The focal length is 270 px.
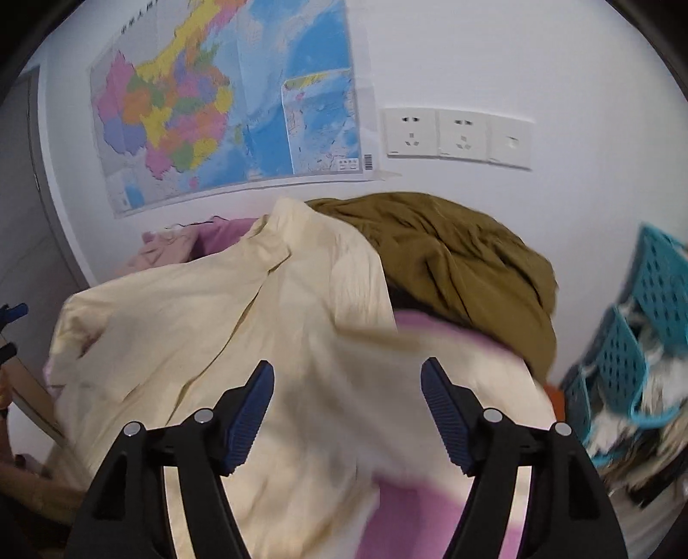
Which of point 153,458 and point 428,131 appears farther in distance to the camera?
point 428,131

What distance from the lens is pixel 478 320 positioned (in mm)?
264

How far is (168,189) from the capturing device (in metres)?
0.546

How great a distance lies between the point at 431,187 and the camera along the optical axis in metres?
0.408

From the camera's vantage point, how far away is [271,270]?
418 mm

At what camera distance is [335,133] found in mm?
386

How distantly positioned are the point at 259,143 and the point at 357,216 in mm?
243

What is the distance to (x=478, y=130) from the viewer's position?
1.047 ft

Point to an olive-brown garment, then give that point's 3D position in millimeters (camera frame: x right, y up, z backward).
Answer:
[465, 267], at (146, 32, -296)

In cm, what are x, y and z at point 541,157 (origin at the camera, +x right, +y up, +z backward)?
(33.1, 23.0, -30.6)

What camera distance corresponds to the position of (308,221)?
0.406 meters

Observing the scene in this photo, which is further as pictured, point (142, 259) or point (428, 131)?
point (142, 259)

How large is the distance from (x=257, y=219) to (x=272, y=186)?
74mm

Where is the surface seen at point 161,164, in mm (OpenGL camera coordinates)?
(-473, 333, -497)

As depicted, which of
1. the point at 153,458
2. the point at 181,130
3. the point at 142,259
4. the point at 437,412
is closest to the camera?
the point at 153,458

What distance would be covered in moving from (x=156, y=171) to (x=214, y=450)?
0.752 metres

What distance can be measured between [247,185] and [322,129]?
205 millimetres

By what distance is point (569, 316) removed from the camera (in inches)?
18.28
